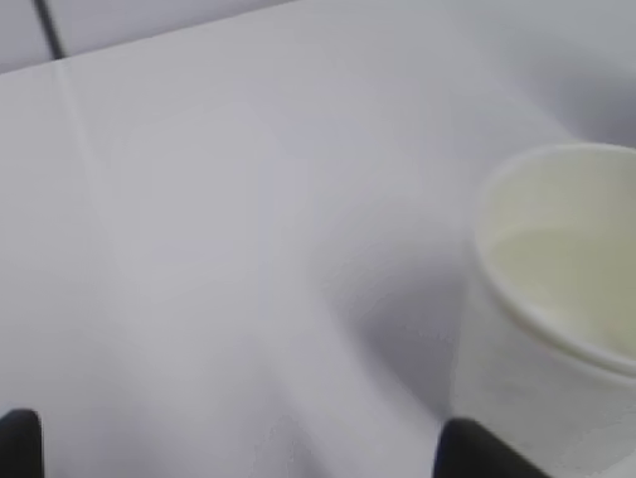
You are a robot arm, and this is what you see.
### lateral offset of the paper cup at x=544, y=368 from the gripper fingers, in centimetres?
Right: 7.0 cm.

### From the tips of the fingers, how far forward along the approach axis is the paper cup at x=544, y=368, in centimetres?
2.7 cm.

